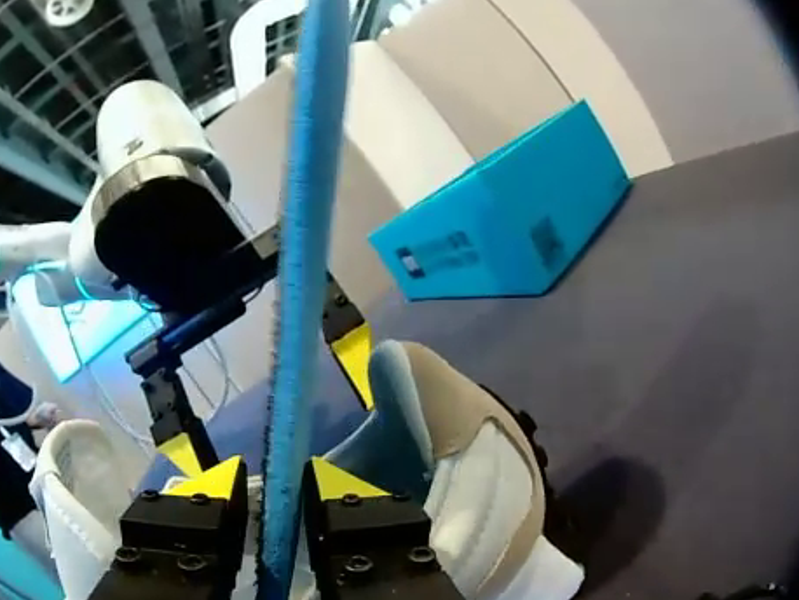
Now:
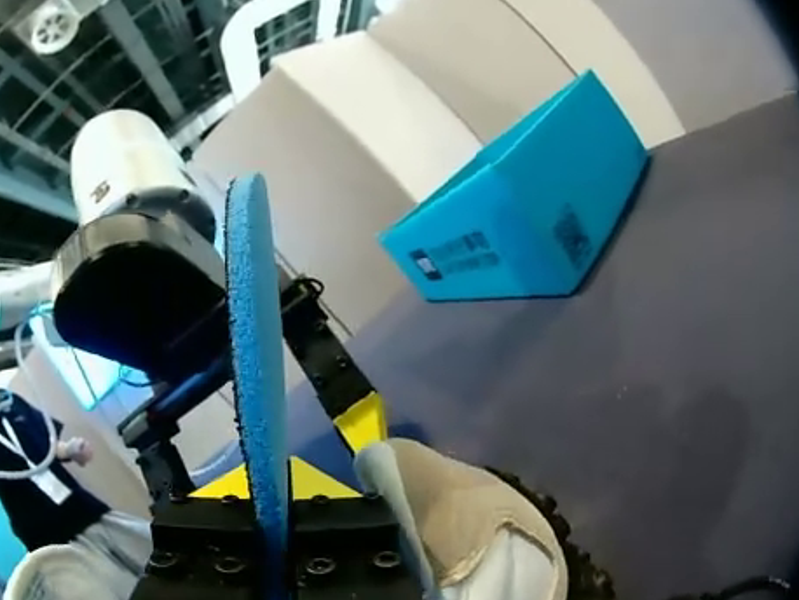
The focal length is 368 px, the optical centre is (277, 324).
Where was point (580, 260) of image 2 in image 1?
[553, 265]
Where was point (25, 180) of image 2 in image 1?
[20, 150]
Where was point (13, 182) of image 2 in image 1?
[8, 150]
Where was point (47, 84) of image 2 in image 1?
[54, 57]
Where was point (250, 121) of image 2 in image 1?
[251, 116]
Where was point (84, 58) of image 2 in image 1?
[94, 35]
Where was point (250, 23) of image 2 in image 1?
[262, 20]
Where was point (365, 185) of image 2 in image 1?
[357, 190]
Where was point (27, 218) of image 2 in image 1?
[17, 188]
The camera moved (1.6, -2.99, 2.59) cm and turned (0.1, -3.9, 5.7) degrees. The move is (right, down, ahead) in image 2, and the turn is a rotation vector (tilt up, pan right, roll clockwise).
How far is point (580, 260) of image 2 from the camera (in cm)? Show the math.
In image 1: (553, 265)
Lens distortion: too large to triangulate
Depth by eye ≈ 25.2 cm
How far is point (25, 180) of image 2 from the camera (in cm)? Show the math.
In image 1: (20, 150)
Lens distortion: too large to triangulate
Depth by eye ≈ 425.8 cm
